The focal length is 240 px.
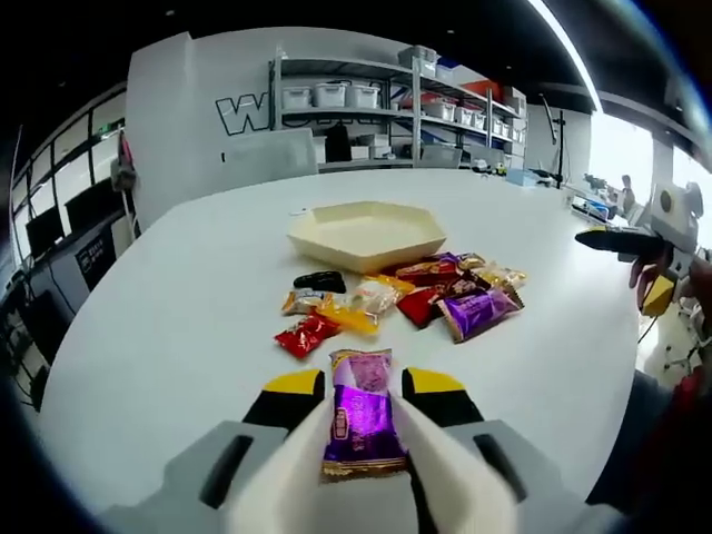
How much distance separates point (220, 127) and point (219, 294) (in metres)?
2.515

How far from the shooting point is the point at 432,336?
18.0 centimetres

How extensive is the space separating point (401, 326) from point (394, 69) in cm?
264.6

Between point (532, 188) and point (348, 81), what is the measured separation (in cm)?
233.7

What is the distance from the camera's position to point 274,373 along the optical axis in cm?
15.0

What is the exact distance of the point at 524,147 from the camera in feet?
11.385

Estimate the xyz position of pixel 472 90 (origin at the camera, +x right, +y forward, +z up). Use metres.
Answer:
(1.904, 2.830, 3.025)

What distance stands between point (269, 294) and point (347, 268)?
0.287 ft

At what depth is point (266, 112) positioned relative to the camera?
1.980 meters

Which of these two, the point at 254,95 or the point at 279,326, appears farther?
the point at 254,95

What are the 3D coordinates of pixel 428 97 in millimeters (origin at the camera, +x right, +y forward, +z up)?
(959, 2581, 2403)

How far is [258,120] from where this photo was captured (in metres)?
1.984

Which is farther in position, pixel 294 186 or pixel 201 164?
pixel 201 164

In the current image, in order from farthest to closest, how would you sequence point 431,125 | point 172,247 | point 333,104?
point 431,125 → point 333,104 → point 172,247

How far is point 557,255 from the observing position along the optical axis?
0.993 feet

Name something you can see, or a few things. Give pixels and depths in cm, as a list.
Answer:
- black packet (319,280): 23.3 cm
- cream hexagonal container (367,236): 34.5 cm
- purple snack packet (363,428): 9.6 cm
- round white table (167,334): 17.0 cm

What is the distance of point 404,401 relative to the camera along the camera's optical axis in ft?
0.250

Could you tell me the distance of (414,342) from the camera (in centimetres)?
17.6
